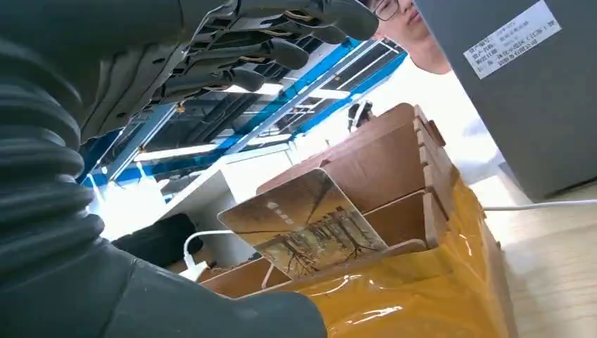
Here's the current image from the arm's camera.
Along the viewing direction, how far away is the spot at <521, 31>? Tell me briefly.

276 millimetres.

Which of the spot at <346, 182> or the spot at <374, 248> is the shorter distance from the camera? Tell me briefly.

Going with the spot at <374, 248>.

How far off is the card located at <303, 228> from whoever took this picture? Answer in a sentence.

The camera is 132 millimetres from the card located at <303, 228>.

